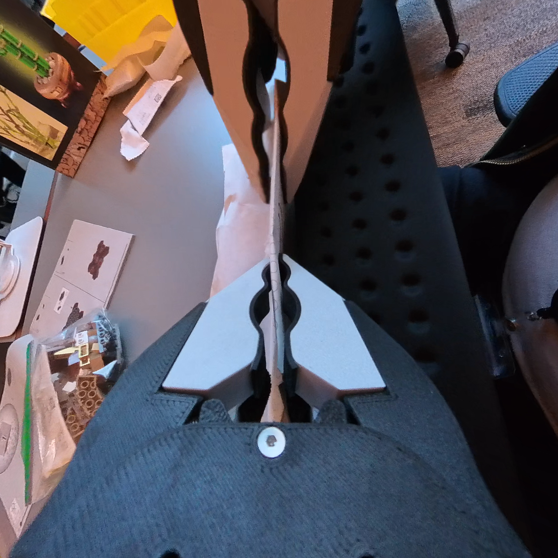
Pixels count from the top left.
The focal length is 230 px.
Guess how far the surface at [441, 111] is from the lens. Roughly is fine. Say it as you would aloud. eighty-six centimetres
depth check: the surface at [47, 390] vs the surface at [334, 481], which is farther the surface at [47, 390]
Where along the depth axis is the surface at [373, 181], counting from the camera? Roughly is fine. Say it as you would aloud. sixteen centimetres
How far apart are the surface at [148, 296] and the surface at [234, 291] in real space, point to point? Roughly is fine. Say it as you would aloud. twenty-one centimetres
